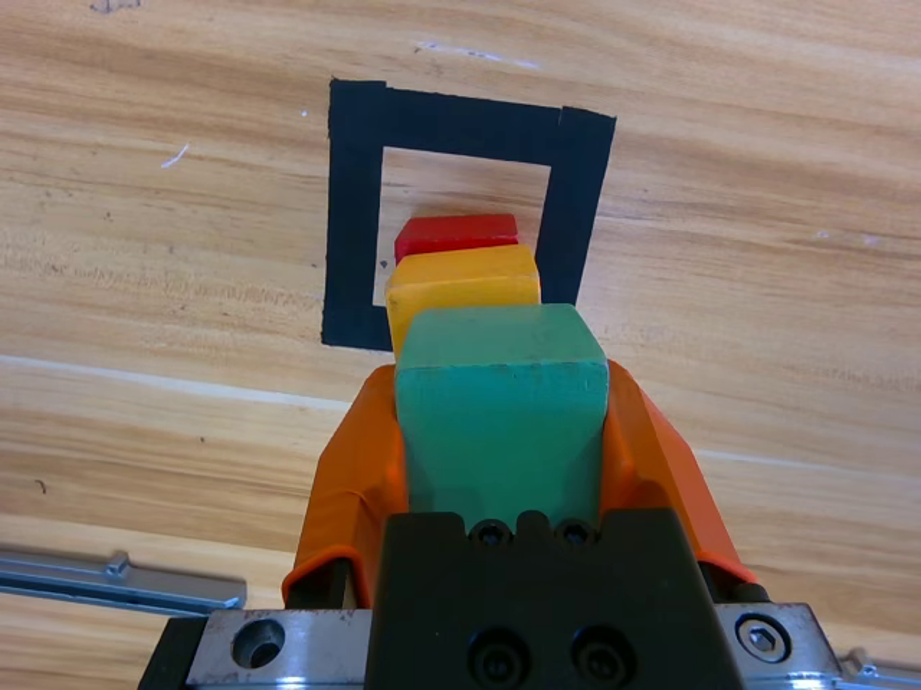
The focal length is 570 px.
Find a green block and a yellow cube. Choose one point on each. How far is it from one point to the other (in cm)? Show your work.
Green block: at (500, 384), depth ~ 11.3 cm
Yellow cube: at (491, 276), depth ~ 14.5 cm
Gap in the image plane ~ 2.6 cm
Depth gap = 14.5 - 11.3 = 3.2 cm
Distance = sqrt(gap in the image plane**2 + depth gap**2) = sqrt(2.6**2 + 3.2**2) = 4.1 cm
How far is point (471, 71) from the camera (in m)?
0.197
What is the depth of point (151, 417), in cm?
26.0
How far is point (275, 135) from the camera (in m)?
0.209
